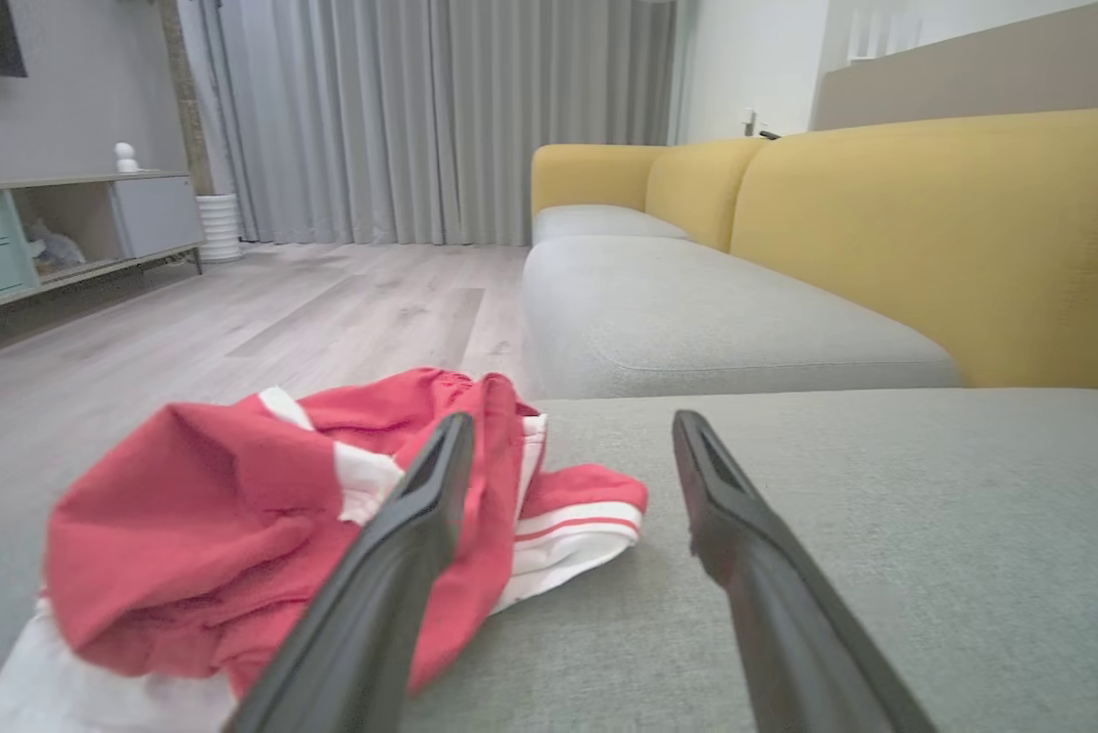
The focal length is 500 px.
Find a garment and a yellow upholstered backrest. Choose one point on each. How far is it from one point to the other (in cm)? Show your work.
Garment: at (204, 527), depth ~ 16.7 cm
Yellow upholstered backrest: at (1016, 230), depth ~ 67.1 cm
Offset in the image plane ~ 79.2 cm
Depth offset = 67.1 - 16.7 = 50.4 cm
Total distance = sqrt(offset in the image plane**2 + depth offset**2) = sqrt(79.2**2 + 50.4**2) = 93.9 cm
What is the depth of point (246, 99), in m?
3.083
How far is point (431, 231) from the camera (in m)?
3.521
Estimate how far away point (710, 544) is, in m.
0.086
